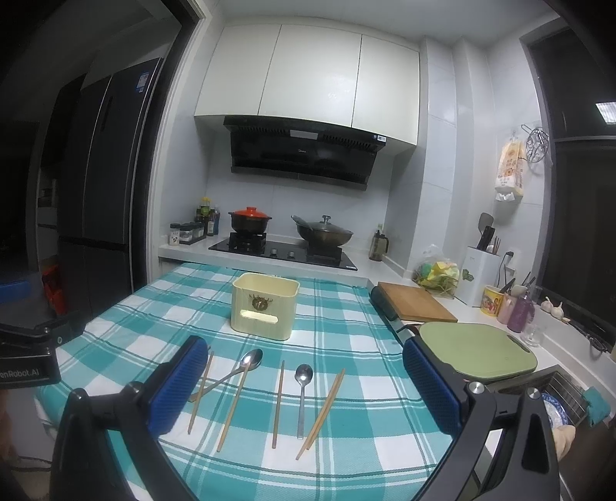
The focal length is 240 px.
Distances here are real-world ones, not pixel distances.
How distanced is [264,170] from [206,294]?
0.987 m

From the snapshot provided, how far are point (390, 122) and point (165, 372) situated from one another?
4.448 feet

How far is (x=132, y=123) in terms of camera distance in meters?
0.784

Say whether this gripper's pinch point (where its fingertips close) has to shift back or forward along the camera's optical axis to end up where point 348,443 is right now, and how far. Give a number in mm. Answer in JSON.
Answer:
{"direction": "forward", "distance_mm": 163}

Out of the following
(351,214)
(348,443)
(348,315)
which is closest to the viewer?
(348,443)

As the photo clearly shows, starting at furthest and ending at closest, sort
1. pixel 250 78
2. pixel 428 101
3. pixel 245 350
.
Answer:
1. pixel 250 78
2. pixel 428 101
3. pixel 245 350

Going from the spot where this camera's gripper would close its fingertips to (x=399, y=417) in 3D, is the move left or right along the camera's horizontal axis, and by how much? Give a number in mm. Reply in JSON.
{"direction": "right", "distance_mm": 176}

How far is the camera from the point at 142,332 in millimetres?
463

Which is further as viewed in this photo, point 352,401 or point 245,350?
point 245,350

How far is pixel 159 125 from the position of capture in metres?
0.789

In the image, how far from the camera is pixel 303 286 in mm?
973

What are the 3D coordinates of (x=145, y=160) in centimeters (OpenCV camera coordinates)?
(-72.7, -48.4, 82.4)

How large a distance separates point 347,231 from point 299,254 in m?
0.287

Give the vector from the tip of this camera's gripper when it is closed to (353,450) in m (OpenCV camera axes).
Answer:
(0.075, 0.246, 0.149)

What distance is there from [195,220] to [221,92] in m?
0.797

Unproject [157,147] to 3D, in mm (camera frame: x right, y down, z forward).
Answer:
(-661, -539, 817)

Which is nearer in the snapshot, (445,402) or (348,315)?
(445,402)

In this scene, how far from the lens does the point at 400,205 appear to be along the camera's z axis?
1.270m

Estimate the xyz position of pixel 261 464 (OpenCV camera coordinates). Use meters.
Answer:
(-0.059, 0.271, 0.237)

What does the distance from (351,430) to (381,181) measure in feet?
4.906

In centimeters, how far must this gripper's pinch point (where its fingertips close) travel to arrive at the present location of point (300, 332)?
51.0

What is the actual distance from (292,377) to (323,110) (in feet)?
3.880

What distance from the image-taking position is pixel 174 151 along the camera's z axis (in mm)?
949

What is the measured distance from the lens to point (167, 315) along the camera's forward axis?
1.851ft

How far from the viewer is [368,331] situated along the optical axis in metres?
0.670

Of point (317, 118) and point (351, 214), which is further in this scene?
point (351, 214)

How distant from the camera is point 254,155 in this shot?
1.291m
